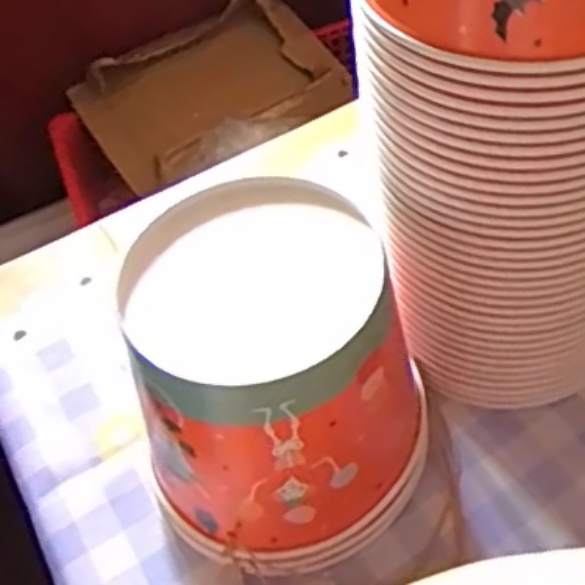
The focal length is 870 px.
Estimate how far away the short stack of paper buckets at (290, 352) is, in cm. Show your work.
Opposite edges: (270, 178), (270, 575)
Actual size ≈ 21.0 cm
Size in the image = 575 - 178 = 397 px
Distance = focal length · actual size / size in the image = 870 · 21.0 / 397 = 46.0 cm
